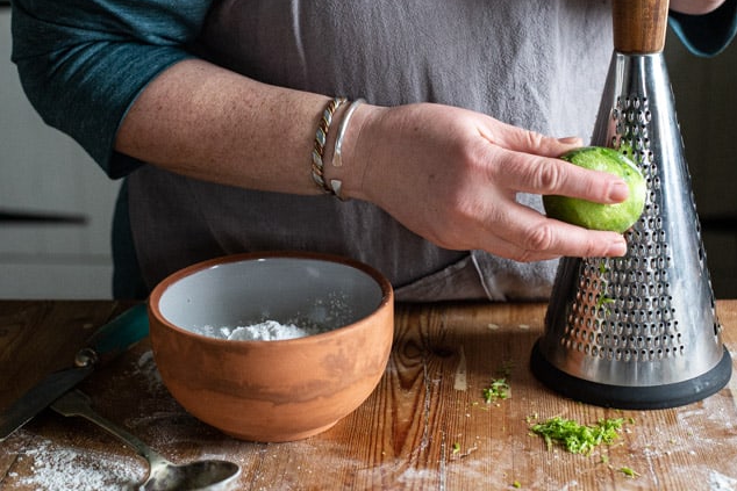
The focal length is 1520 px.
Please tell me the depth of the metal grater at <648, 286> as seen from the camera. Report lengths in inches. 35.3 in.
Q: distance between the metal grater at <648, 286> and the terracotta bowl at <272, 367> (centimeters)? 22.8 cm.
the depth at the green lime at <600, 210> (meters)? 0.848 m.
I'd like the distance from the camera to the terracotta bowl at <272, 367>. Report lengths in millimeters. 831 mm.
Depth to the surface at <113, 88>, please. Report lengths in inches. 36.6 in.
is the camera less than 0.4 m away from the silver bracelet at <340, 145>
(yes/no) No.
